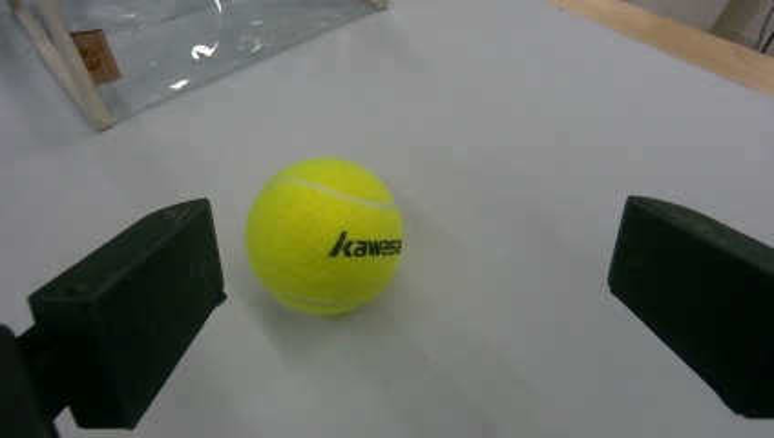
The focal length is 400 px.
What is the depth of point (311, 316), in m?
0.187
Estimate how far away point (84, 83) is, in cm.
23.8
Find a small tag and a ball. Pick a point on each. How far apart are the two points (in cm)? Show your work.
Small tag: pixel (94, 55), depth: about 23.8 cm
Ball: pixel (324, 236), depth: about 14.3 cm
Offset across the image: about 18.7 cm
Depth offset = 23.8 - 14.3 = 9.5 cm
Total distance = sqrt(offset across the image^2 + depth offset^2) = sqrt(18.7^2 + 9.5^2) = 21.0 cm
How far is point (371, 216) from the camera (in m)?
0.151
